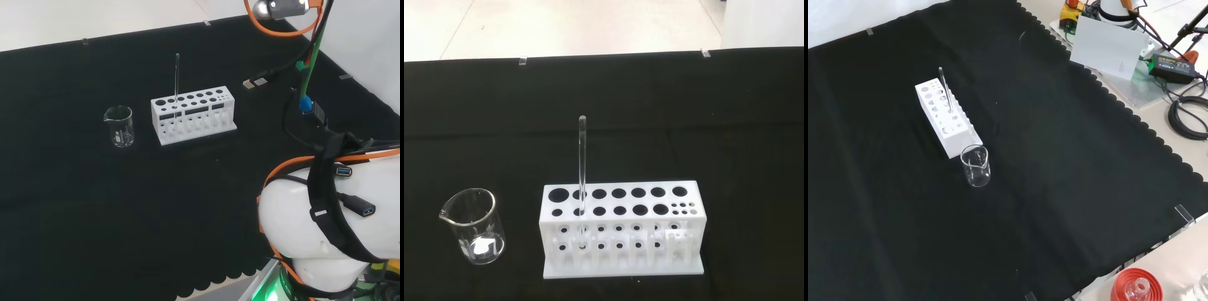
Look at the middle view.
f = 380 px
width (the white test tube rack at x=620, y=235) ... 5.2 inches
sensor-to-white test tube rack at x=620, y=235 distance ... 21.2 inches
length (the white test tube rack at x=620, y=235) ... 8.9 inches
